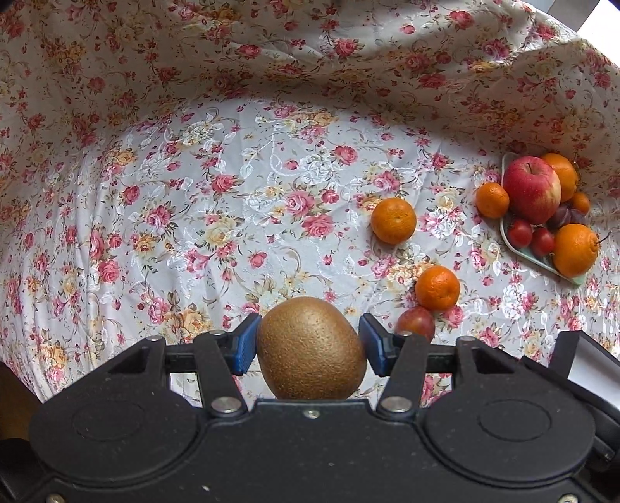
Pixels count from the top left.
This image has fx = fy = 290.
- Does the brown kiwi near (311, 348) lie farther from the camera than the floral cloth near (233, 186)?
- No
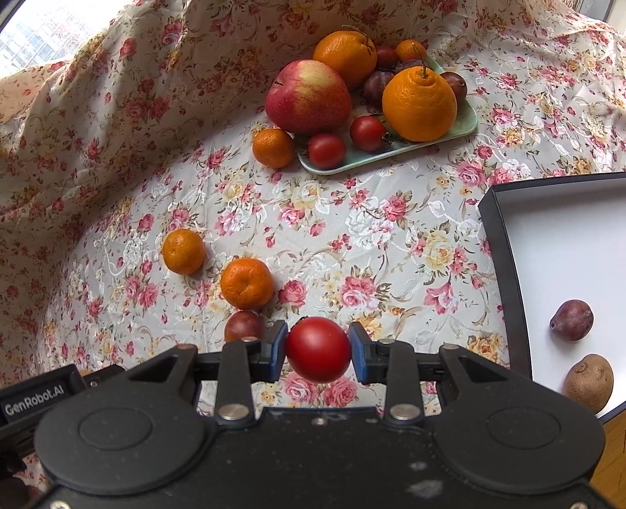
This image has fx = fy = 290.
- Does the green plate near (468, 125) lie farther from the camera than the red tomato near (318, 349)?
- Yes
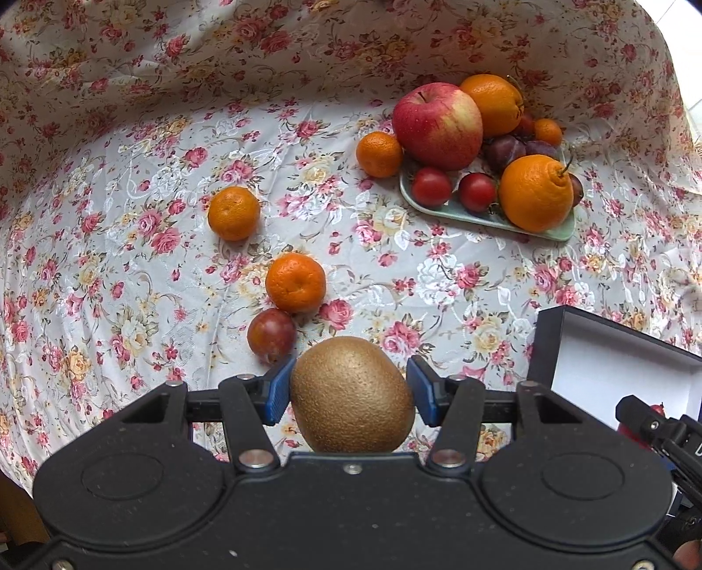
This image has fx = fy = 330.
- Does the kiwi near (352, 395) lie farther from the camera than the spot at (476, 111)?
- No
